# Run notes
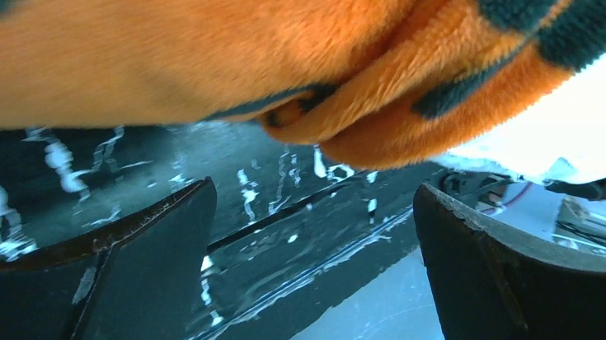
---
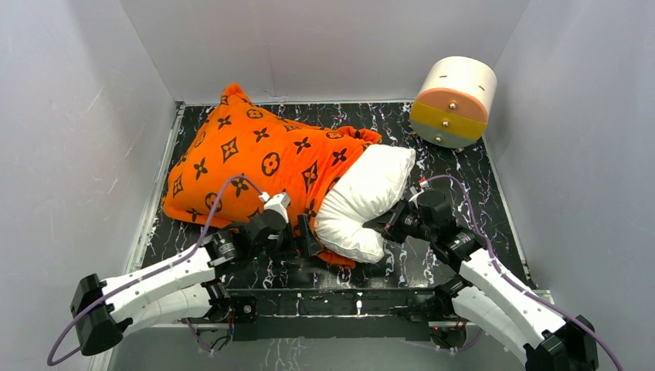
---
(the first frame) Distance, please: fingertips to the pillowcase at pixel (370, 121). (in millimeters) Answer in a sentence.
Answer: From the end effector fingertips to the pillowcase at pixel (370, 121) it is 62mm.
